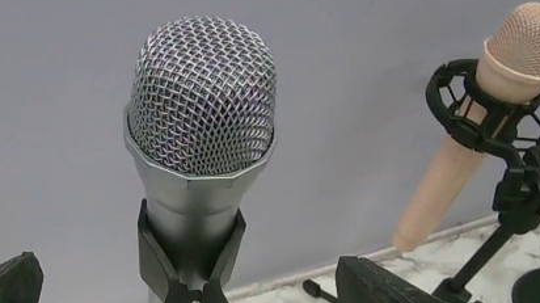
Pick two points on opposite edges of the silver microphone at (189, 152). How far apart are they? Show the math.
Physical span ≈ 4.2 cm
Opposite edges: (130, 151), (271, 154)
Span in pixels = √((271 - 130)² + (154 - 151)²) = 141 px
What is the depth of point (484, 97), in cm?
34.0
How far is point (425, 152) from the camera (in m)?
0.499
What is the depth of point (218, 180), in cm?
15.1
